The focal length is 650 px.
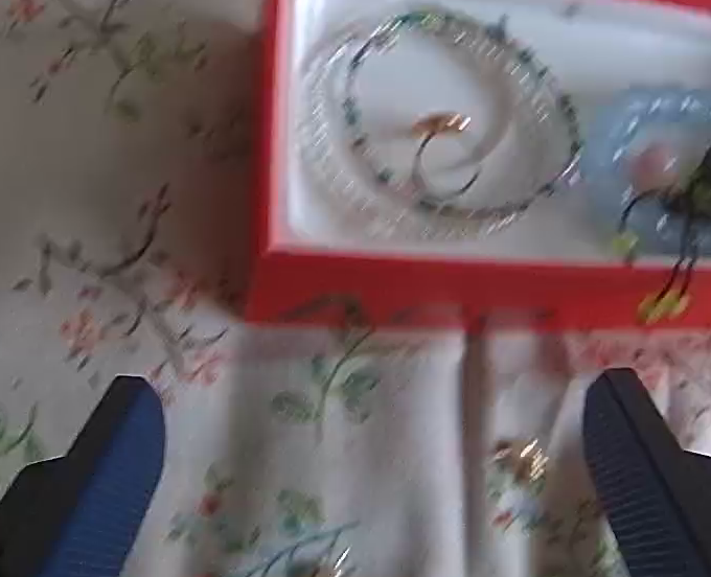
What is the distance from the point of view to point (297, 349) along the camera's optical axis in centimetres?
20.0

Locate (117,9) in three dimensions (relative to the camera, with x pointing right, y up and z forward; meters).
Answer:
(-0.073, 0.082, 0.212)

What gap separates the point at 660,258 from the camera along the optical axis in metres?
0.182

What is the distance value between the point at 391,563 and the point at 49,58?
0.550 feet

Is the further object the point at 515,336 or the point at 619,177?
the point at 515,336

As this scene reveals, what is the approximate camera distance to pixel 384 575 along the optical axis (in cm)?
18.7

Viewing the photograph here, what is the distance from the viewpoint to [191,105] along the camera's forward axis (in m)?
0.209

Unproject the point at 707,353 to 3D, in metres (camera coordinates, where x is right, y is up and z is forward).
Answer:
(0.109, -0.023, 0.221)

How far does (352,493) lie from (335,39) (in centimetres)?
11.7

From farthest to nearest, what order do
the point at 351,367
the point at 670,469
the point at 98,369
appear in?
1. the point at 351,367
2. the point at 98,369
3. the point at 670,469

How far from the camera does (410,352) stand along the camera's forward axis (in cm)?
20.7

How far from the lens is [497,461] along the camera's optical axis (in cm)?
20.4

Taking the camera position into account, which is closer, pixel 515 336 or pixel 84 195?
pixel 84 195

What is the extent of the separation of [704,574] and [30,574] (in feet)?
0.234

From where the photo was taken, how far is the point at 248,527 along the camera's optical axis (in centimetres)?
18.1

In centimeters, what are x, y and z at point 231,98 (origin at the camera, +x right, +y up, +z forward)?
(-3.6, 5.4, 21.4)

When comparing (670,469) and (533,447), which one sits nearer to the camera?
(670,469)

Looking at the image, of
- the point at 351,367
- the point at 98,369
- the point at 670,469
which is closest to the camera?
the point at 670,469

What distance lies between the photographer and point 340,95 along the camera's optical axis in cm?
18.6

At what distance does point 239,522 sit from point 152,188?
8.9cm

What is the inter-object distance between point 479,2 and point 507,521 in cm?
14.3

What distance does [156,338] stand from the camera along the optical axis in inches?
7.37
